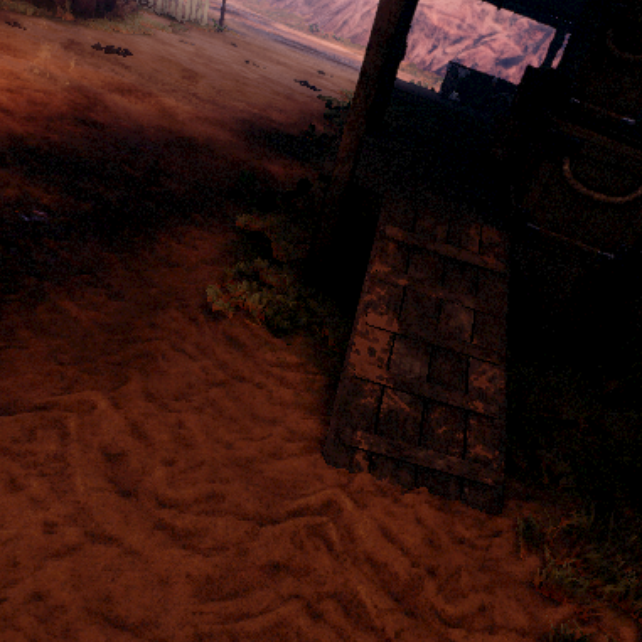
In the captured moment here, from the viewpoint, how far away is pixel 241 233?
5534 millimetres

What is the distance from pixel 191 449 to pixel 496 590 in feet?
5.58

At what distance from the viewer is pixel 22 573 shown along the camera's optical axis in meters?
1.99

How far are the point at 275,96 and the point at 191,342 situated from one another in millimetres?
11262

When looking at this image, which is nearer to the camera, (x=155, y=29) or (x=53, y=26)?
(x=53, y=26)

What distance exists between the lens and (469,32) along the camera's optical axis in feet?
141

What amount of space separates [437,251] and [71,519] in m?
3.03

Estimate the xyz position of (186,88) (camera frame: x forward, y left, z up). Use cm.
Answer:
(1134, 259, 442)

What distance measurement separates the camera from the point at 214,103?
1080 cm

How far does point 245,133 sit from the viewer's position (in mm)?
9333

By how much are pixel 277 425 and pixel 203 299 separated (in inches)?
57.1

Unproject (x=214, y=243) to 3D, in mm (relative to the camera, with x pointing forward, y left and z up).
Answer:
(5178, 967, 675)

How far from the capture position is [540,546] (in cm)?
278

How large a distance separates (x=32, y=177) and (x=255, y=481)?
4.11 m

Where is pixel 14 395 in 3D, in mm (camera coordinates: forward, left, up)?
(2824, 1568, -401)

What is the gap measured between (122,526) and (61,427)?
705mm

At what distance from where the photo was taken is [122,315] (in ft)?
12.2

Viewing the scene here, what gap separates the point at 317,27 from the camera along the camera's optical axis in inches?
1911

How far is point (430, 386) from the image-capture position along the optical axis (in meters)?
3.38

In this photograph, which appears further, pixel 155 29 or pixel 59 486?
pixel 155 29

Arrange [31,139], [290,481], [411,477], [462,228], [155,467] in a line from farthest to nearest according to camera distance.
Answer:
[31,139] > [462,228] > [411,477] > [290,481] > [155,467]

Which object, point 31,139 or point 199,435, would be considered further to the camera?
point 31,139

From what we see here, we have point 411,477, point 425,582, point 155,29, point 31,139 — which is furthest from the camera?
point 155,29
